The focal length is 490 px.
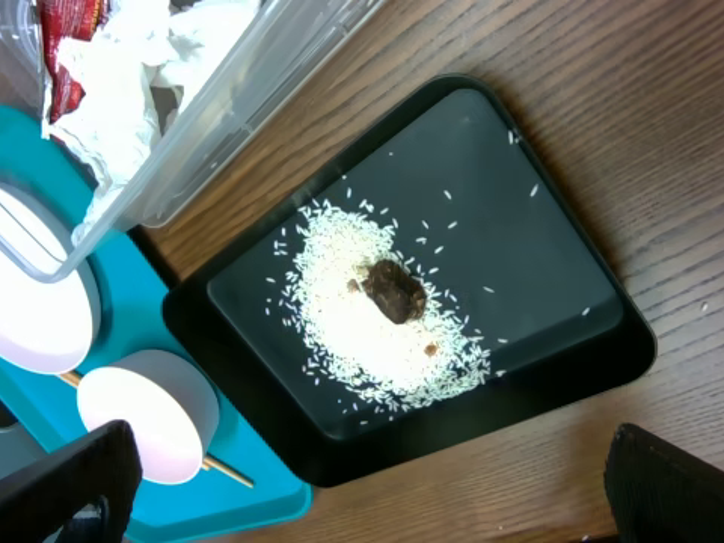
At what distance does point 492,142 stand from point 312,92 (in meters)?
0.107

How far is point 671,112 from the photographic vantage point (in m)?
0.232

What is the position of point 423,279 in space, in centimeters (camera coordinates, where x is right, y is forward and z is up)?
(3.9, 31.0, -0.5)

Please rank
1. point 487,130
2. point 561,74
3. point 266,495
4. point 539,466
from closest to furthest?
point 561,74 → point 487,130 → point 539,466 → point 266,495

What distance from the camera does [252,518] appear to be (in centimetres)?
46.7

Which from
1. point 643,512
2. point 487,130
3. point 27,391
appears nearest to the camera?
point 643,512

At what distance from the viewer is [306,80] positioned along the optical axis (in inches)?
10.97

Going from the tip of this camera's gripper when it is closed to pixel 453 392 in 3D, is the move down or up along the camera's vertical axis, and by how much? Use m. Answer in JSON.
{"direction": "down", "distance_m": 0.050}

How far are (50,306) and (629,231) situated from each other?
0.459 meters

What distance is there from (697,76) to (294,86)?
0.667 ft

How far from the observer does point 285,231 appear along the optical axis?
0.329 m

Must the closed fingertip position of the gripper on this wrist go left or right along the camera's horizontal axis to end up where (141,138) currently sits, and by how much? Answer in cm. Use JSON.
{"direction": "left", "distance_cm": 12.0}

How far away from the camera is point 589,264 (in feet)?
0.899

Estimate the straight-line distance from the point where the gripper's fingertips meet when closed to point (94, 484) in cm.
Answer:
4.8

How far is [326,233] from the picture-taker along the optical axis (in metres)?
0.318

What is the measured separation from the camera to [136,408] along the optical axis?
1.286 ft

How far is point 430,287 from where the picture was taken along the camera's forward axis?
31.1 cm

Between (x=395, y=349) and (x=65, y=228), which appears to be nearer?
(x=395, y=349)

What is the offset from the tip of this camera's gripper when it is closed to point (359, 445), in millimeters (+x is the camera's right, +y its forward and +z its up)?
(-3, 286, -101)

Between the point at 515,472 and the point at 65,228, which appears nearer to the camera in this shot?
the point at 515,472

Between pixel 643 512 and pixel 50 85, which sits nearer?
pixel 643 512

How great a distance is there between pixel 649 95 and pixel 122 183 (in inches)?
10.78

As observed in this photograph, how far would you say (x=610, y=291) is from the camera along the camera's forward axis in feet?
0.907

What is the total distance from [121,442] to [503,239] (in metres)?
0.235

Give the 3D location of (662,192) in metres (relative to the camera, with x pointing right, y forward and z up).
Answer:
(0.155, 0.248, 0.041)

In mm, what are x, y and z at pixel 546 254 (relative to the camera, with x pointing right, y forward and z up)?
(106, 279, 10)

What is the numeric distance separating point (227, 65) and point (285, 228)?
0.499 ft
